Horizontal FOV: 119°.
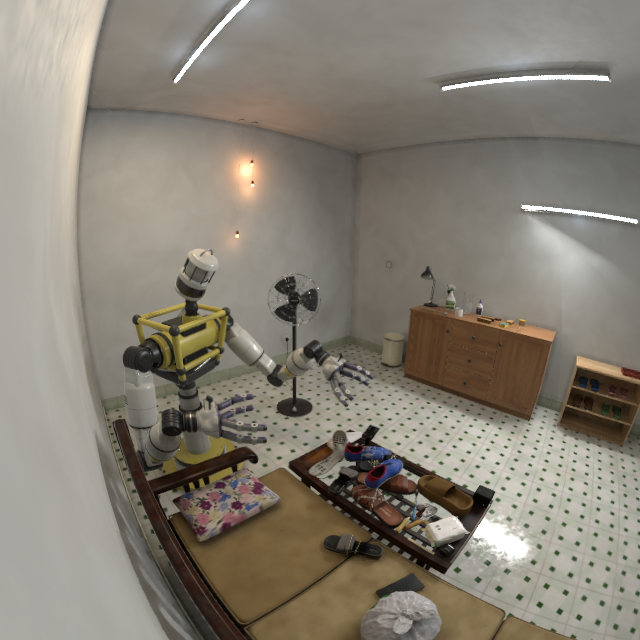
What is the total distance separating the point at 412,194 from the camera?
10.905 feet

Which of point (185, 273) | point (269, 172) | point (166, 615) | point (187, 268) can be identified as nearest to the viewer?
point (166, 615)

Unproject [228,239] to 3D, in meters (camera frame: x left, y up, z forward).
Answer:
(0.902, 0.793, 2.878)

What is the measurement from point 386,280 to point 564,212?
2.290 metres

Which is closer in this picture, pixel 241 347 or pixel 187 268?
pixel 187 268

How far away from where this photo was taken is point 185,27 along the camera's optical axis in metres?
1.007

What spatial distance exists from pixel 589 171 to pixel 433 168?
68.64 inches

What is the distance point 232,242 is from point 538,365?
3.095m

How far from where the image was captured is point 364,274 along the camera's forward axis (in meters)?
4.078

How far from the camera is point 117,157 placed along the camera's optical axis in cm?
194.7

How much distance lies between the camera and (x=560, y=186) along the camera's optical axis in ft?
6.827

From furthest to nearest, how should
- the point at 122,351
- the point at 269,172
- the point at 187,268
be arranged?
the point at 269,172 > the point at 122,351 > the point at 187,268

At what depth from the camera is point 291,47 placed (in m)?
1.346

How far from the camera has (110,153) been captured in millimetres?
1894

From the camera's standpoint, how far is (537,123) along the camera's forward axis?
183.5 cm

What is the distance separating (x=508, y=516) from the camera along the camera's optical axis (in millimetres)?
1341

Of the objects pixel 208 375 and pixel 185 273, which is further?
pixel 208 375

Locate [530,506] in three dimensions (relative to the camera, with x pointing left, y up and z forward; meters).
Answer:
(-1.327, -1.175, 1.371)

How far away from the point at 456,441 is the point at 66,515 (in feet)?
8.188

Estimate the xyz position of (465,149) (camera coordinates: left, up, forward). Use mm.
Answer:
(-1567, 1836, 2713)

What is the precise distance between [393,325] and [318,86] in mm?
2868

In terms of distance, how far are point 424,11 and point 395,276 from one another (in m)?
3.009

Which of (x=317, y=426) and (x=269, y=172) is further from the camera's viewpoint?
(x=269, y=172)
